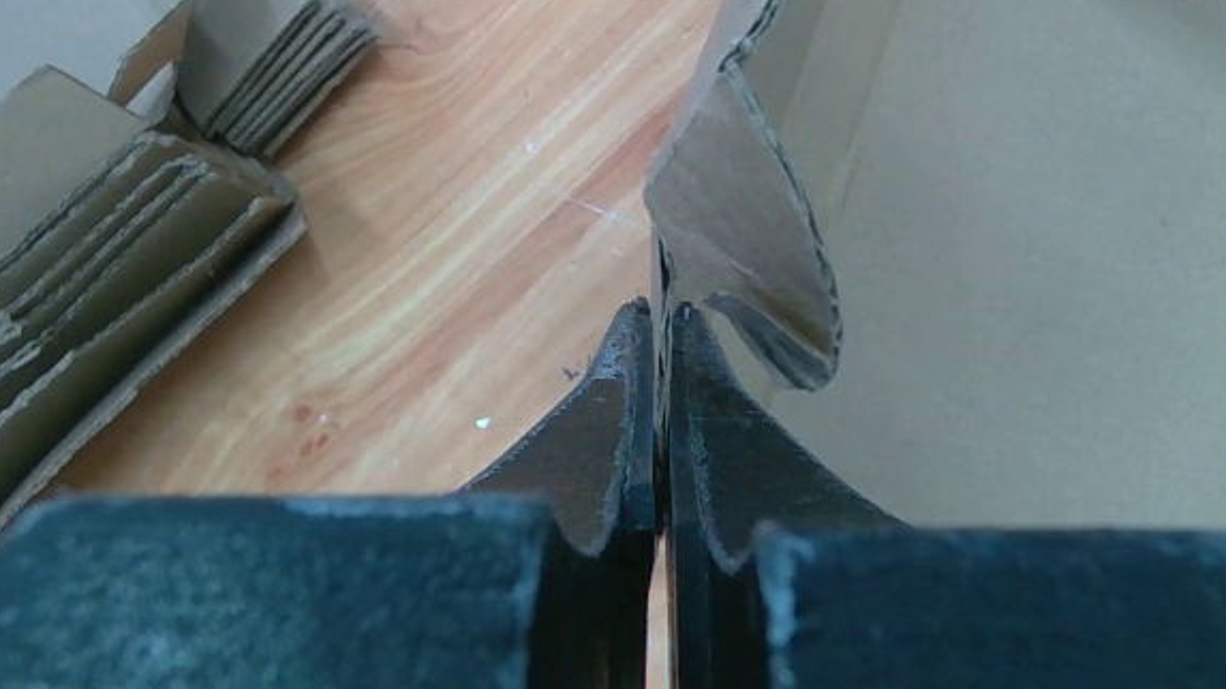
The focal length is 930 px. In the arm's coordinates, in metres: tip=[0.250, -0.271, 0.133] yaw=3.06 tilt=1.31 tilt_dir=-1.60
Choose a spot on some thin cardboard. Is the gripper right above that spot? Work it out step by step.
Thin cardboard: pixel (1068, 103)
Where the gripper would land: (741, 450)
Gap right in the picture ≈ 0.100 m
Gap up in the picture ≈ 0.098 m
Picture right, in the arm's axes = (cos(yaw), sin(yaw)) = (cos(3.06), sin(3.06)) = (-0.997, 0.082)
Picture up, in the arm's axes = (-sin(yaw), cos(yaw)) = (-0.082, -0.997)
Move = gap right × picture right + gap up × picture up = 0.100 × (-0.997, 0.082) + 0.098 × (-0.082, -0.997) = (-0.108, -0.090) m
Goal = tip + move = (0.250, -0.271) + (-0.108, -0.090) = (0.142, -0.361) m
Length of the move = √((-0.108)² + (-0.090)²) = 0.141 m
Lined up (within 0.02 m)? 0.141 ≥ 0.02, so no
